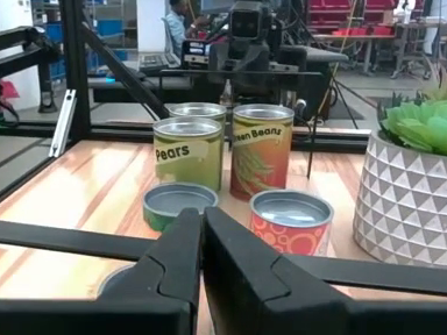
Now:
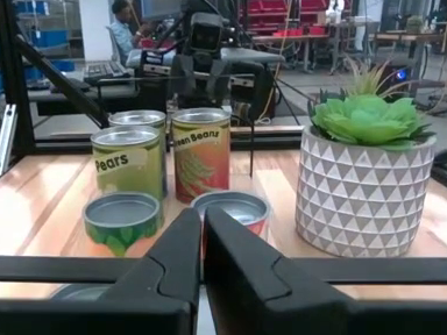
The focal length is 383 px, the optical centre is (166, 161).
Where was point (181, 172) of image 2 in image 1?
[238, 168]
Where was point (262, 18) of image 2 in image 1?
[323, 15]
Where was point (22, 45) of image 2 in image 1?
[87, 33]
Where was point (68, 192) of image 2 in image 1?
[120, 178]
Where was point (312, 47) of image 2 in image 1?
[375, 47]
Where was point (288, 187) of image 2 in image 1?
[345, 192]
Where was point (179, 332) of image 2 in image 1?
on the gripper
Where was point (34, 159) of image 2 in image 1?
[89, 144]
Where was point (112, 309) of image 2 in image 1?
on the gripper
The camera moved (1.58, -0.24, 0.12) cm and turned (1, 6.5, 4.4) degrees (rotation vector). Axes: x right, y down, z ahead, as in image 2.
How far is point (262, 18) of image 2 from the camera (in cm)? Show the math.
Same point in image 1: (323, 15)
Lens distortion: small
Without the rotation = (323, 15) rotated by (-1, -6.5, -4.4) degrees = (263, 18)
Parallax in x = 263 - 262 = 1 px, too small to triangulate
Estimated depth ≈ 436.8 cm
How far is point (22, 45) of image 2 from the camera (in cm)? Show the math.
Same point in image 1: (87, 33)
Lens distortion: small
Without the rotation = (87, 33) rotated by (-1, -6.5, -4.4) degrees = (31, 45)
Parallax in x = 31 - 22 = 9 px, too small to triangulate
Estimated depth ≈ 79.6 cm
